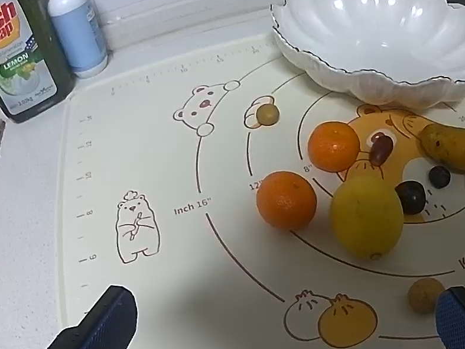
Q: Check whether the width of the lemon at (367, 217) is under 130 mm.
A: yes
